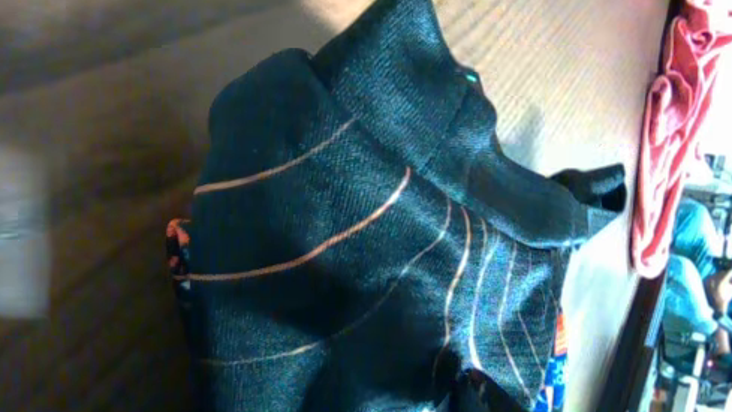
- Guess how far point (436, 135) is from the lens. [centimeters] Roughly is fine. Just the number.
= 8
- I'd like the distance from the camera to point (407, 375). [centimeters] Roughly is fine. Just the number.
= 8
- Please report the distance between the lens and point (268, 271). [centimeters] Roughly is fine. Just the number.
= 6
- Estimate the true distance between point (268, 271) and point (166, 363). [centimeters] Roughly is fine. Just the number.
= 3
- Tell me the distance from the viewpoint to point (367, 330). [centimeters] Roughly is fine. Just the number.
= 7
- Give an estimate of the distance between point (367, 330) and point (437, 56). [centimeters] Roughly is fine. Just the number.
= 4
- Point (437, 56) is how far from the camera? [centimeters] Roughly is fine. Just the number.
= 8
